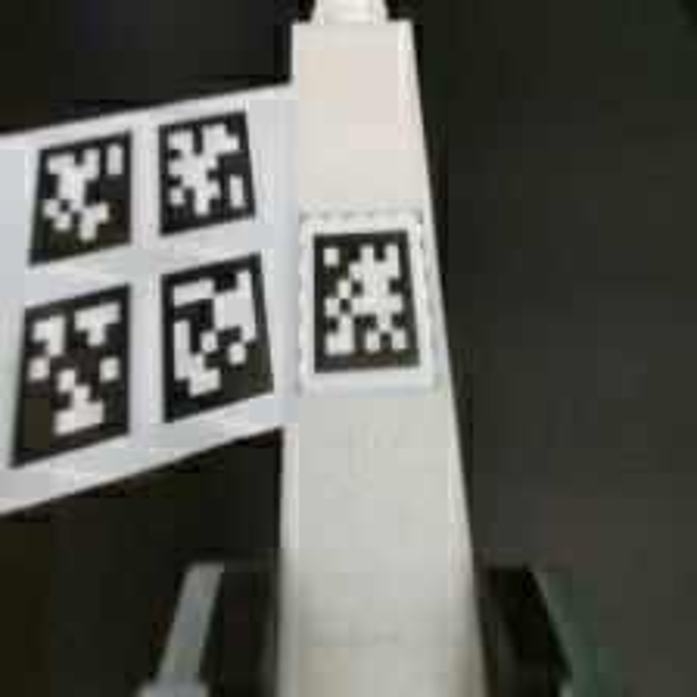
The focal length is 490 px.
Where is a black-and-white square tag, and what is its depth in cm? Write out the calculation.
Pixel: (216, 331)
Opposite edges: (166, 341), (265, 333)
Size in the image = √((265 − 166)² + (341 − 333)²) = 99 px
Real size ≈ 4.5 cm
Depth = focal length × real size / size in the image = 490 × 4.5 / 99 = 22.3 cm
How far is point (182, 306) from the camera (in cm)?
23.4
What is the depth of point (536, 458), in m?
0.214
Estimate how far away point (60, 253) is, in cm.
24.1
